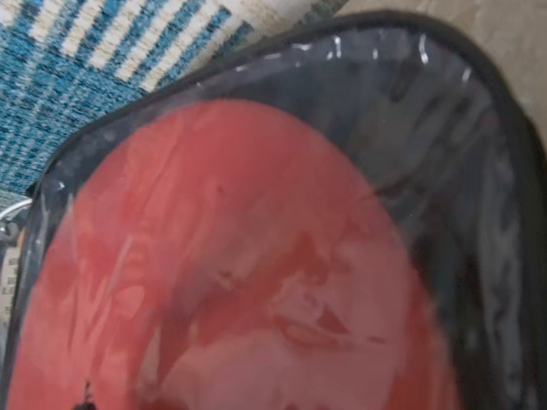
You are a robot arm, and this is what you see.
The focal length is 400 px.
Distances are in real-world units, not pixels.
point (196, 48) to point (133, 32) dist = 3.1 centimetres.
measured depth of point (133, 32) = 19.7 centimetres.
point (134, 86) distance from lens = 22.6 centimetres.
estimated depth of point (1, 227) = 20.6 centimetres.
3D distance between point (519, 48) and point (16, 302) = 20.1 centimetres.
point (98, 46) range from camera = 20.2 centimetres.
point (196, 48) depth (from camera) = 20.9 centimetres.
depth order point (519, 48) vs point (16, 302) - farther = Point (16, 302).
